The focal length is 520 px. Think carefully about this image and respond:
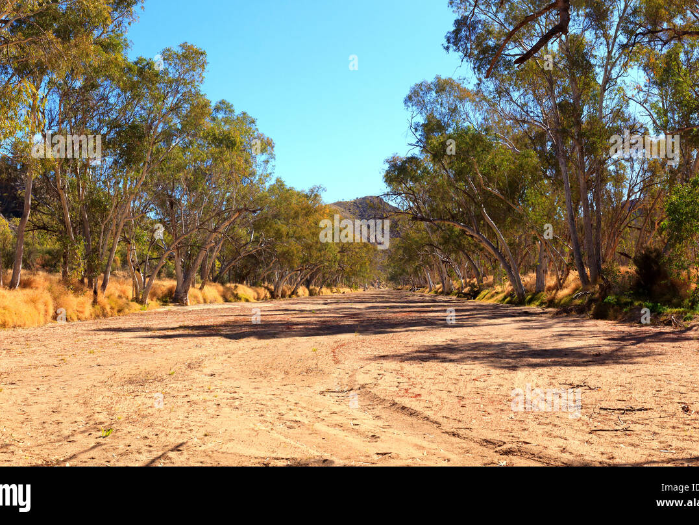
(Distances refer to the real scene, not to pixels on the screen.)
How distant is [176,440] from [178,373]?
3.97 metres

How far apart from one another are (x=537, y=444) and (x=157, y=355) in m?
8.18

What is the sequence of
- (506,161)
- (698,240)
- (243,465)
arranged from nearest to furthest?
(243,465), (698,240), (506,161)

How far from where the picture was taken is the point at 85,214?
79.1 ft

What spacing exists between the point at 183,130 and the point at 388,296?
1871 inches

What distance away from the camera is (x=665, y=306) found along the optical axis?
16.6 meters

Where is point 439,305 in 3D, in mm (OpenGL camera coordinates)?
(6211, -2993, -35785)

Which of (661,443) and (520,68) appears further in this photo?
(520,68)

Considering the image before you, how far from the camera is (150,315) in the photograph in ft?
83.2

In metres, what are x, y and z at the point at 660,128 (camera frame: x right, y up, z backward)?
(14.82, 6.39, -24.53)

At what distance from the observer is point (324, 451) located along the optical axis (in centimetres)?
412

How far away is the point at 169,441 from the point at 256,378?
353cm

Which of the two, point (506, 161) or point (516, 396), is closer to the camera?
point (516, 396)

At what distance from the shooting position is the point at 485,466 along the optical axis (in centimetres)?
371

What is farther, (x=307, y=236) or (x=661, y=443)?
(x=307, y=236)

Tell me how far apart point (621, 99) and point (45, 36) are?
2483 cm

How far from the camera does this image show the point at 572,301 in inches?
954

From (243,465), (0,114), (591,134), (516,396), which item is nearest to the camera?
(243,465)

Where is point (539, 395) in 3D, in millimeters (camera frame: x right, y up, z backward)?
(2282, -1593, -6185)

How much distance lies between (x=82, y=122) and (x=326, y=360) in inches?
759

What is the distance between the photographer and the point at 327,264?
66655 millimetres

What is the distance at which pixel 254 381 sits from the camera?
7615mm

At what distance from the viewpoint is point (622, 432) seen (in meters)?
4.55
